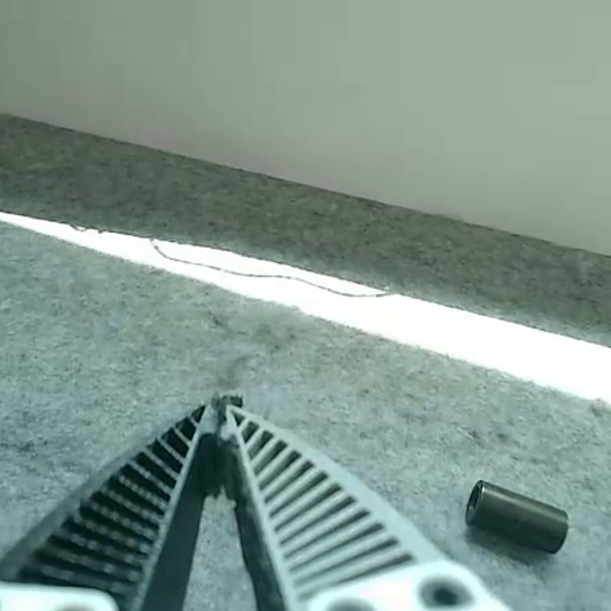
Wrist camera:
Please work out how wide the sleeve is. Give it in millimeters.
Something like 19 millimeters.
At what distance from the camera does the sleeve appear? Give it in millimeters.
About 238 millimeters from the camera.
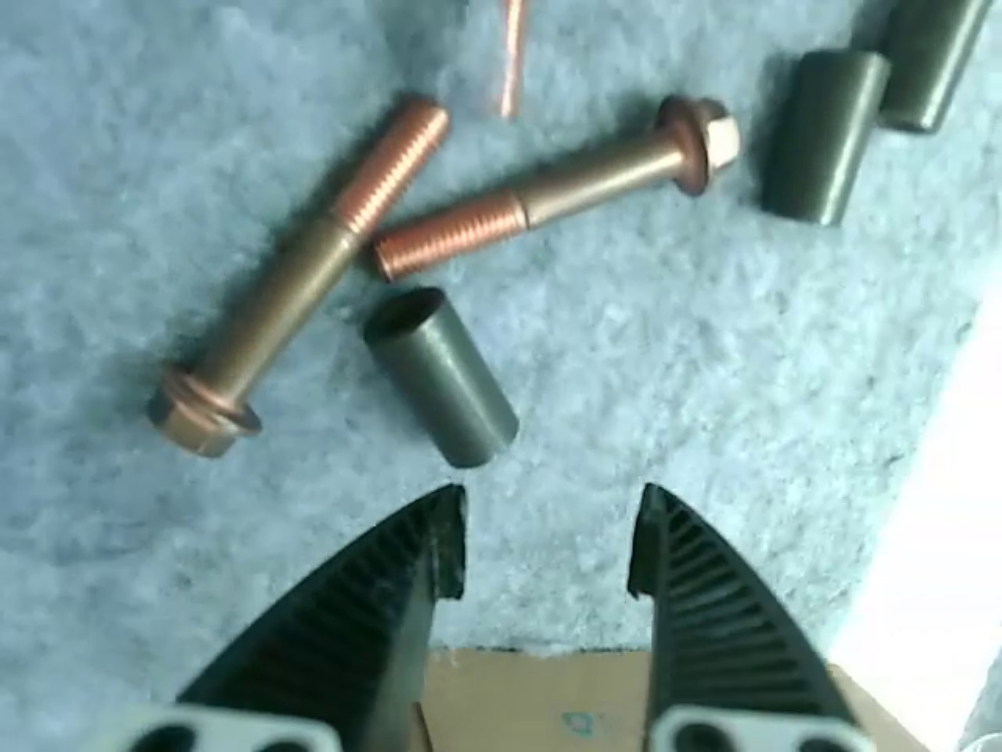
Please work out how wide the black sleeve is. Give it in millimeters.
Something like 17 millimeters.
At what distance from the camera does the black sleeve appear? Give it in millimeters.
About 133 millimeters from the camera.
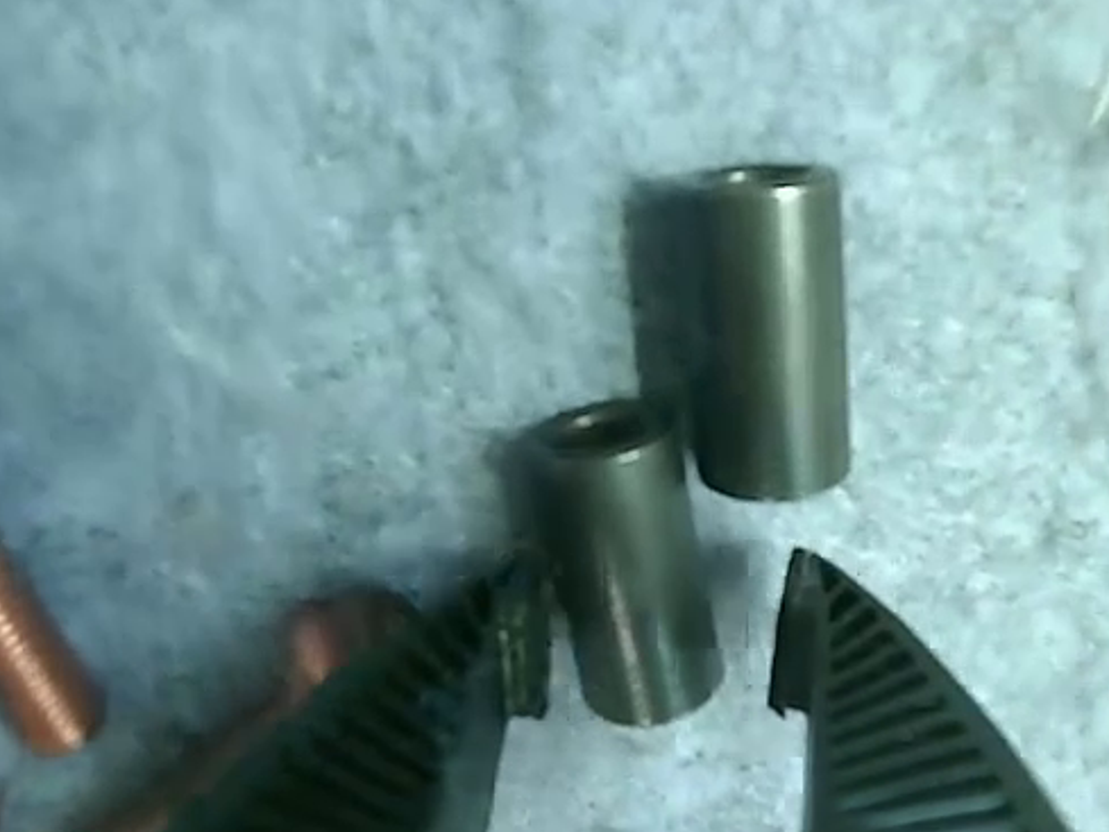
At what distance from the camera does the sleeve appear? Give it in millimeters.
About 112 millimeters from the camera.
